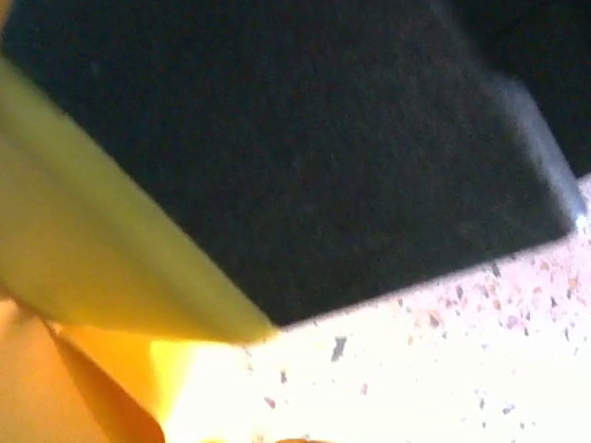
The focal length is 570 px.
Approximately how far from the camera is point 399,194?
52mm

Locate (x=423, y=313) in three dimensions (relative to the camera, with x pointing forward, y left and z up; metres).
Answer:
(0.118, -0.027, -0.020)

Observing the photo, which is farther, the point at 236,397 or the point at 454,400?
the point at 454,400

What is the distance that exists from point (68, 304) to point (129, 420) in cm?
2.3

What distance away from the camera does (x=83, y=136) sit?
0.048 metres

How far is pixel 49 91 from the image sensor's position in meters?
0.046

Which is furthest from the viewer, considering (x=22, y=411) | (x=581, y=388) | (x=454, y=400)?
(x=581, y=388)

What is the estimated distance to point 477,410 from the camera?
11.9 centimetres

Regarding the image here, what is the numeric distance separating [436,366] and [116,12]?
96mm

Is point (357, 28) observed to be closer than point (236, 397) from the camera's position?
Yes

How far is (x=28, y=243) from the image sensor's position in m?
0.061

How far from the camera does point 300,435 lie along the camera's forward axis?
0.320 feet

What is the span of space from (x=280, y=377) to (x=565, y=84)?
0.066m

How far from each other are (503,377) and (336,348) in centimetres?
4.5

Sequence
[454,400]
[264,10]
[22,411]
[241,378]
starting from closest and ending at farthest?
[264,10], [22,411], [241,378], [454,400]

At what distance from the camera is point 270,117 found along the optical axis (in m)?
0.049

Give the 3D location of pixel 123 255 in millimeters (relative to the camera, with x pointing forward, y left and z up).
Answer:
(53, 16, -3)

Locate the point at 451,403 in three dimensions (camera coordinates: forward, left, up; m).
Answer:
(0.116, -0.033, -0.038)

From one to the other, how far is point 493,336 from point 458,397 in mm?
18

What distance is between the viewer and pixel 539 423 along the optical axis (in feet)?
0.418

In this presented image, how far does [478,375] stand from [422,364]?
0.054 ft

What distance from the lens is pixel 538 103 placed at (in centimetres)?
5.6
